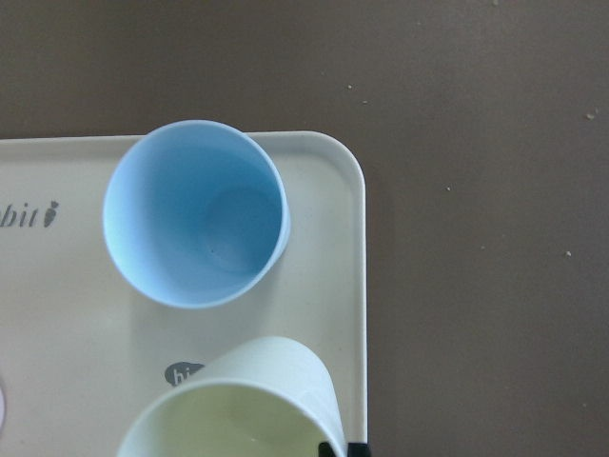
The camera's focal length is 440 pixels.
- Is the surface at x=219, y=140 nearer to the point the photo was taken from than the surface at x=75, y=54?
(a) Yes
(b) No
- a
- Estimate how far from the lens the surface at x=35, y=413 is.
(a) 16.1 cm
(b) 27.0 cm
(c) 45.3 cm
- b
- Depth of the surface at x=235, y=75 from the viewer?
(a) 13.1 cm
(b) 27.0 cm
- b
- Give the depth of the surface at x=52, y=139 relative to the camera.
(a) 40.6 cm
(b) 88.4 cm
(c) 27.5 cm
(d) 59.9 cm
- c
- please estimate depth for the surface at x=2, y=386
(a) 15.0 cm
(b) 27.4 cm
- b
